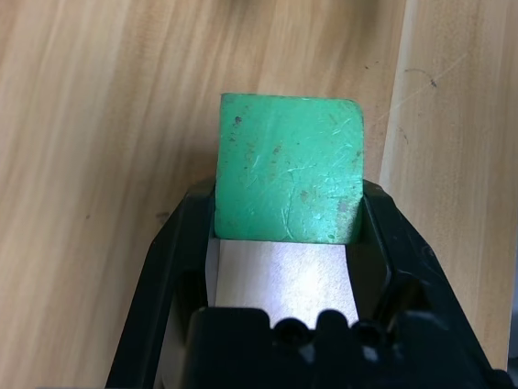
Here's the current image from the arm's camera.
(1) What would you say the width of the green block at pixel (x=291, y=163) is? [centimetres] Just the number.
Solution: 3.9
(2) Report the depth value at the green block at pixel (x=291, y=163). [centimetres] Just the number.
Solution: 9.7
